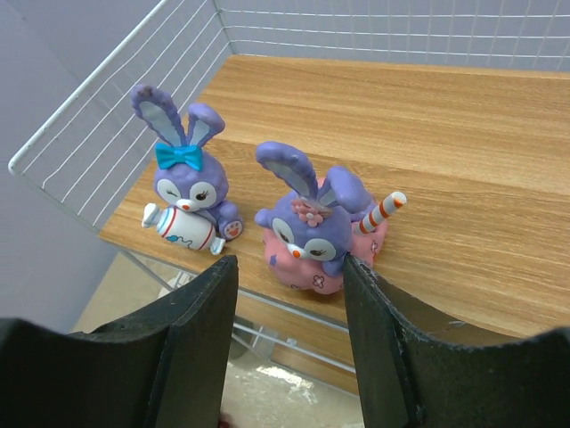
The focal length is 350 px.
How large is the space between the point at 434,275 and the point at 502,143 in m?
0.092

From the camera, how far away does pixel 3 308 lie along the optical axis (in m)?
0.589

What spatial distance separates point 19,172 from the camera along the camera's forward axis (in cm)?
17.6

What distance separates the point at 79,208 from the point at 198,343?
0.545 feet

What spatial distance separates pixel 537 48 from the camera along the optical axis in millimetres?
209

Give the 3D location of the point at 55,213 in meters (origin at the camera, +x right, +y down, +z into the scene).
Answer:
(-0.442, -0.011, 0.648)

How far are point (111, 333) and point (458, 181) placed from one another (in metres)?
0.179

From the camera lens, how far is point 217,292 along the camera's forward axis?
0.358 ft

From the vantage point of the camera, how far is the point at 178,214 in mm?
175

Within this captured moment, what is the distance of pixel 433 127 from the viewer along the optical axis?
212 mm

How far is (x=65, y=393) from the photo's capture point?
0.141 feet

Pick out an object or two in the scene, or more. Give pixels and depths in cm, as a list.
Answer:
- white tube (185, 228): 17.6 cm
- purple bunny figurine (313, 234): 13.5 cm
- top board (445, 133): 20.8 cm

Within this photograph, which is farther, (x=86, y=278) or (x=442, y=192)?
(x=86, y=278)

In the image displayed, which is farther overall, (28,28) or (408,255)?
(28,28)

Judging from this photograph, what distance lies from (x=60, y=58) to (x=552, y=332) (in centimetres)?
77.4

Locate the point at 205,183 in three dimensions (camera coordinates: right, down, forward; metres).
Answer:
(-0.041, -0.017, 0.167)

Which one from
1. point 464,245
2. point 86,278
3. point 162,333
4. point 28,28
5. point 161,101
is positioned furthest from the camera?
point 86,278

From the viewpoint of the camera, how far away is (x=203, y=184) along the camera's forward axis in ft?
0.547
